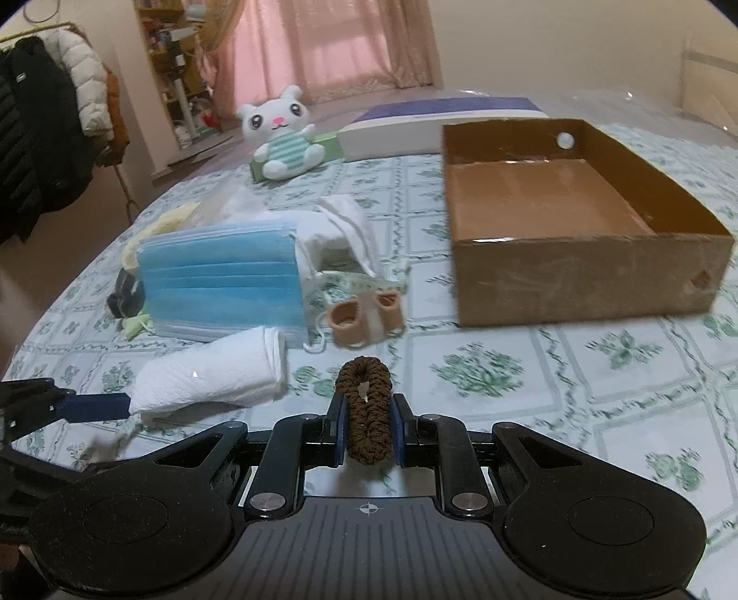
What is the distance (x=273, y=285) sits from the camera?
0.740ft

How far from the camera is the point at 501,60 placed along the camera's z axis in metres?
0.997

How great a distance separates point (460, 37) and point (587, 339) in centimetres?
136.1

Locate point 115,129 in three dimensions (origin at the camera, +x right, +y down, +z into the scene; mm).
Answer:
(-918, -691, 861)

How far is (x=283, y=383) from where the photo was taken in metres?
0.218

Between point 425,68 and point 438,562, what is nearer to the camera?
point 438,562

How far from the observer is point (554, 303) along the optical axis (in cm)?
19.5

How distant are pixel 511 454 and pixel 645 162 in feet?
1.121

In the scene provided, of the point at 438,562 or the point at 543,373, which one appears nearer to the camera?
the point at 438,562

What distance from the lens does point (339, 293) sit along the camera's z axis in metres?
0.278

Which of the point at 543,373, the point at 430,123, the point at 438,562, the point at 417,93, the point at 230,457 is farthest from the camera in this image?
the point at 417,93

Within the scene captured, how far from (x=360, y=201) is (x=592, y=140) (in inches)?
13.08

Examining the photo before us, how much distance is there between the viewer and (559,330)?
0.199 metres

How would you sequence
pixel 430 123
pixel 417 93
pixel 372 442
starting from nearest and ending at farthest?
1. pixel 372 442
2. pixel 430 123
3. pixel 417 93

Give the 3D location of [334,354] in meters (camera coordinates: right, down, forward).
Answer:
(-0.022, 0.023, 0.229)

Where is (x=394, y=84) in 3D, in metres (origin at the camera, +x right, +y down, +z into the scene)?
(0.160, -1.384, 1.693)

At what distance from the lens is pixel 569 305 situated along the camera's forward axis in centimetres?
19.3

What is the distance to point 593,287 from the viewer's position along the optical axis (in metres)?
0.181

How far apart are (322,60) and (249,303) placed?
2.084 m

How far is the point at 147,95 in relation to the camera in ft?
4.131

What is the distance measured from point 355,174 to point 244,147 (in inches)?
25.77

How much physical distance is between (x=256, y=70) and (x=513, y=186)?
2129 mm

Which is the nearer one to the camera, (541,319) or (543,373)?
(543,373)
